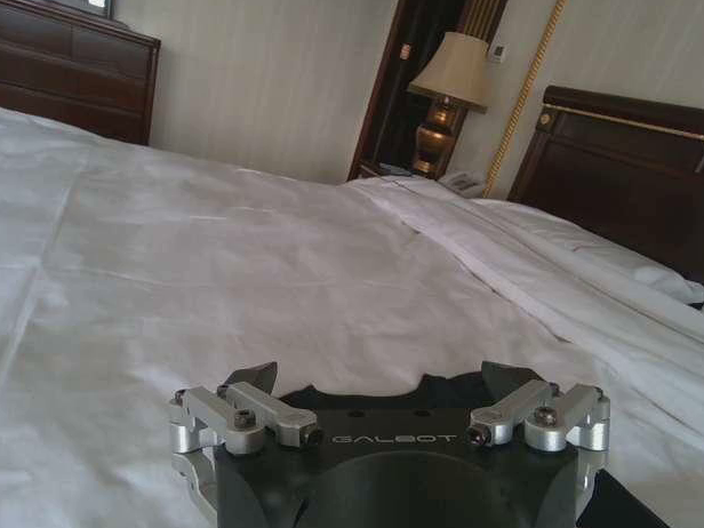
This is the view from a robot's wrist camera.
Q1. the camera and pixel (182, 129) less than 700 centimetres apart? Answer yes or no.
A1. Yes.

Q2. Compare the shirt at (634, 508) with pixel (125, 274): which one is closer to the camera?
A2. The shirt at (634, 508) is closer.

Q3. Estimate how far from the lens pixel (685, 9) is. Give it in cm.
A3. Around 161.7 centimetres.

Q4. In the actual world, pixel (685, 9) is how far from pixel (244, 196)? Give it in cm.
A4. approx 173.0 centimetres

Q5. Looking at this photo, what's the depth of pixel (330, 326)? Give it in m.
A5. Close to 0.627 metres.

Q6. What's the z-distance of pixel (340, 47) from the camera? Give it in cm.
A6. 329.0 centimetres from the camera.

